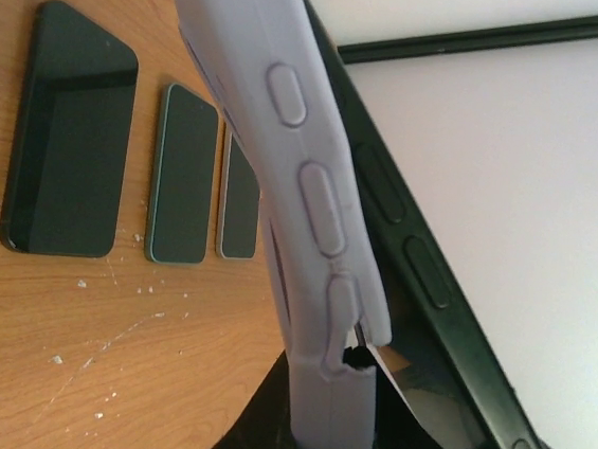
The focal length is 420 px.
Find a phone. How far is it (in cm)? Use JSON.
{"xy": [71, 139], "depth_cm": 24.7}
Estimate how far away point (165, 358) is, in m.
0.341
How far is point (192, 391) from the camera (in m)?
0.376
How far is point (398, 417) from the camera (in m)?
0.061
